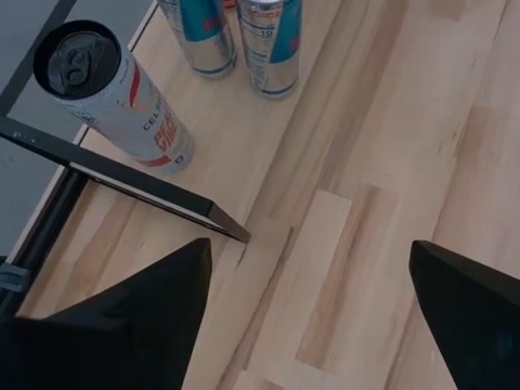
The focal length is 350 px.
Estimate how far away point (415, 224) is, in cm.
38.2
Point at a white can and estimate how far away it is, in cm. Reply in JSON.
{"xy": [118, 91], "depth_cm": 21.7}
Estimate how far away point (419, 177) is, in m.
0.39
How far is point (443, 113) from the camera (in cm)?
41.1
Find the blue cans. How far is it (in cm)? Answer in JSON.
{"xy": [271, 46], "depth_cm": 28.3}
